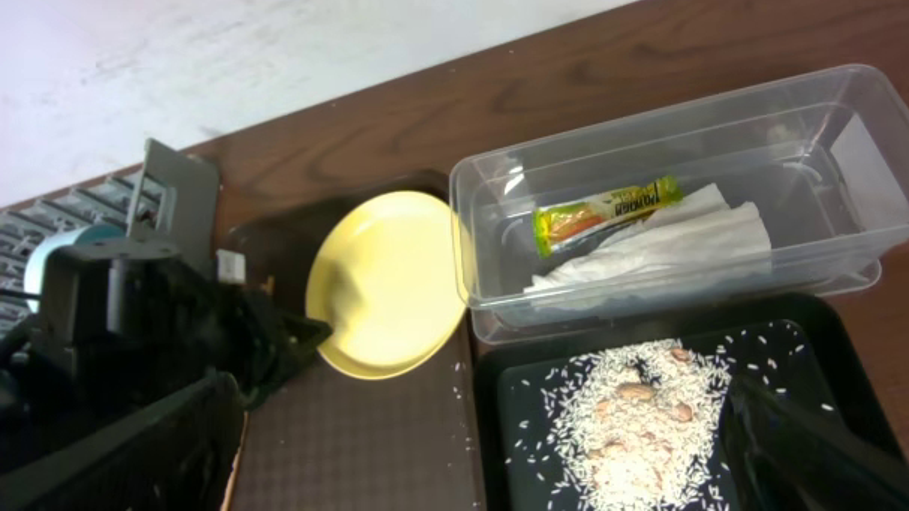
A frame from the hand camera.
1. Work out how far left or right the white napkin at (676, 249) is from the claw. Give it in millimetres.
Close to 165 mm to the right.
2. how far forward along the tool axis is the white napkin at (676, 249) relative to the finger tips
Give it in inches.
About 11.4 in along the axis.
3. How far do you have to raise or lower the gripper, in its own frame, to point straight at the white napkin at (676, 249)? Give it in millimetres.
It's 103 mm down in the gripper's frame.
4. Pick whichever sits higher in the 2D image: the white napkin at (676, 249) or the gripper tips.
The white napkin at (676, 249) is higher in the 2D image.
